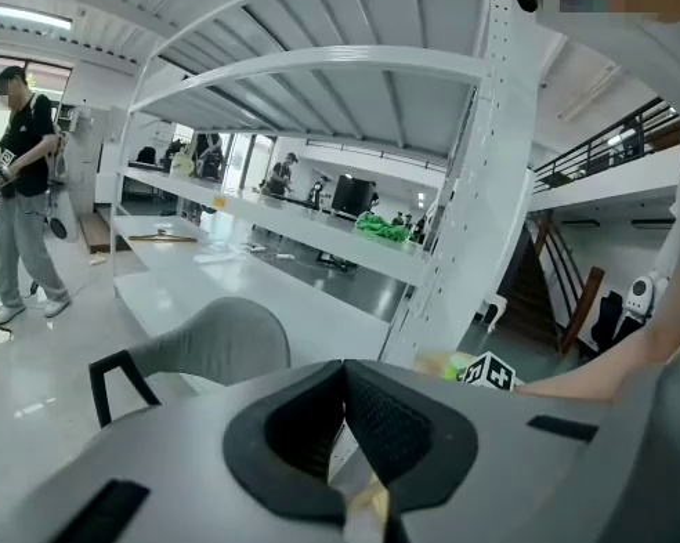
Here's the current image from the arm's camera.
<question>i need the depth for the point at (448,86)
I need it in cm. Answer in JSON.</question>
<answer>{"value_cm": 35.8}</answer>
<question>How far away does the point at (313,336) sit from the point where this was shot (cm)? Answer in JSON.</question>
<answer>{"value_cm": 76.1}</answer>
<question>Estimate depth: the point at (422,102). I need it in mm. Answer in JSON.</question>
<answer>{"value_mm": 480}</answer>
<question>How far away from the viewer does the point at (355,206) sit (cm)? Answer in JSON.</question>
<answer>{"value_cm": 265.2}</answer>
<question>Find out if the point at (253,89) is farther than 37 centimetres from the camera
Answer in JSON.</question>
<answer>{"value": true}</answer>
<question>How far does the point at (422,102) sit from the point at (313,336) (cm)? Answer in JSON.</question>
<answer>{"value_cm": 85.8}</answer>
